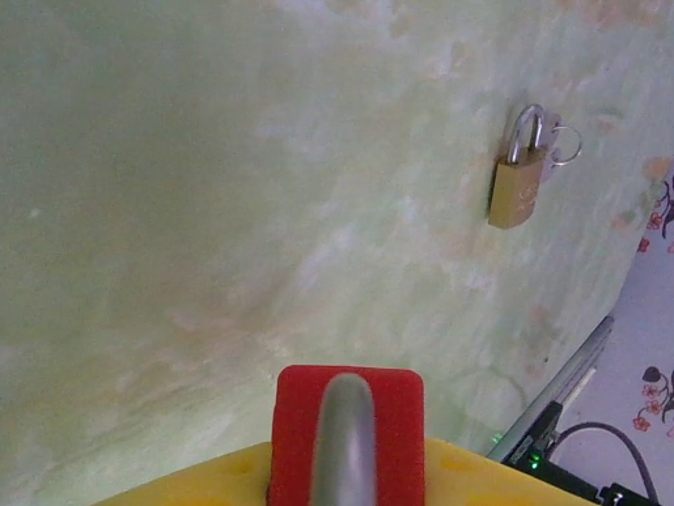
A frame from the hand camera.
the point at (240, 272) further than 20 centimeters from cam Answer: No
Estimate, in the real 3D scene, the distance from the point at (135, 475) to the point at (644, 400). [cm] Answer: About 73.6 centimeters
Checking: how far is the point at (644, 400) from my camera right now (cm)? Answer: About 66.5 centimeters
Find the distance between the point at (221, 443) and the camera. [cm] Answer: About 11.8 centimeters
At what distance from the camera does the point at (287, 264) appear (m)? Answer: About 0.113 meters
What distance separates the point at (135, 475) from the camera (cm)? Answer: About 10.0 centimeters
